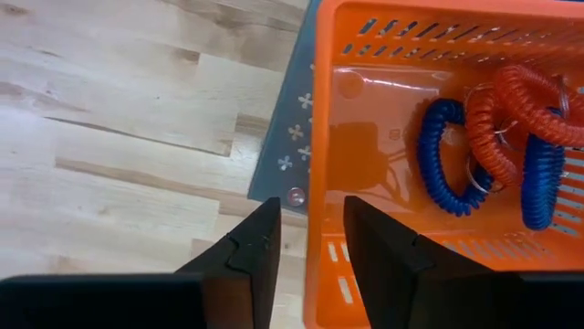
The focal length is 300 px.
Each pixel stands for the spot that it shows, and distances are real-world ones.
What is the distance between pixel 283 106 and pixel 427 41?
0.227 feet

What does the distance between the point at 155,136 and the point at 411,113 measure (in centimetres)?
22.3

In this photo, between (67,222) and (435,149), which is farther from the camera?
(67,222)

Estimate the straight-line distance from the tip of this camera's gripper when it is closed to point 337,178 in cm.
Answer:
5.3

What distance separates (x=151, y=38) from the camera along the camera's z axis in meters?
0.259

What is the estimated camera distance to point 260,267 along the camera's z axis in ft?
0.221

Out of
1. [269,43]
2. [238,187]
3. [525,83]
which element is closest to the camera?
[525,83]

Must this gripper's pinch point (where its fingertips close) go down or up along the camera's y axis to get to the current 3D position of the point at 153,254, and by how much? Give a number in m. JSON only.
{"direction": "down", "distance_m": 0.073}

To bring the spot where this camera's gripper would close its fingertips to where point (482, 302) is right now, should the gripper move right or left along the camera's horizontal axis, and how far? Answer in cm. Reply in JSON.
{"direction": "right", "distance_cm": 1.7}

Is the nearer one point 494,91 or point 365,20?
point 365,20

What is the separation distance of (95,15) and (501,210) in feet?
1.099

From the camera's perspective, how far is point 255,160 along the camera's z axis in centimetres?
28.8

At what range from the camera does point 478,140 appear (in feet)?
0.448

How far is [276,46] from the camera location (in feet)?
0.882

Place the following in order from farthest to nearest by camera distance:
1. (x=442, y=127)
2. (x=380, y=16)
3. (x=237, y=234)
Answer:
(x=442, y=127), (x=380, y=16), (x=237, y=234)

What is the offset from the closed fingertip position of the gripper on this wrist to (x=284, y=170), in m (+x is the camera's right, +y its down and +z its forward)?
(-0.014, -0.015, 0.048)

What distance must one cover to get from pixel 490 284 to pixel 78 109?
32.0 centimetres

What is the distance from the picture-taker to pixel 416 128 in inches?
6.27

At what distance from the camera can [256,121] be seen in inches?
11.05

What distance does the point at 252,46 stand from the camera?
0.877 feet

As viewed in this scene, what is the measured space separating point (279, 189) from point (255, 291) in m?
0.097

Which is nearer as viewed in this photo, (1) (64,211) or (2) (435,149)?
(2) (435,149)

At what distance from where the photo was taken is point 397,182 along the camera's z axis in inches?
6.48

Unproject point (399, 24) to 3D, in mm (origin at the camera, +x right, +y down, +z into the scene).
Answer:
(37, -47, 101)

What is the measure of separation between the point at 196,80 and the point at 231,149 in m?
0.069

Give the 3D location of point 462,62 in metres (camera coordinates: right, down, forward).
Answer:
(0.082, -0.048, 0.141)

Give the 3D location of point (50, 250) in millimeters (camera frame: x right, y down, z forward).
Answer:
(-235, 86, 288)
